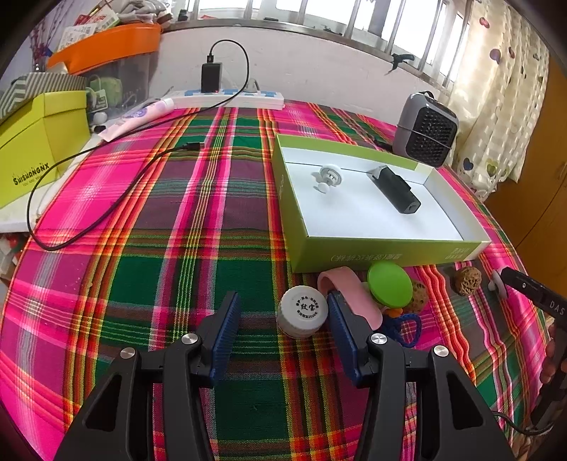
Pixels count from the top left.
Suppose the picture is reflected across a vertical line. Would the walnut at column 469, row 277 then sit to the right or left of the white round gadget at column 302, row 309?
left

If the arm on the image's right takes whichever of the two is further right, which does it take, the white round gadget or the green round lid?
the green round lid

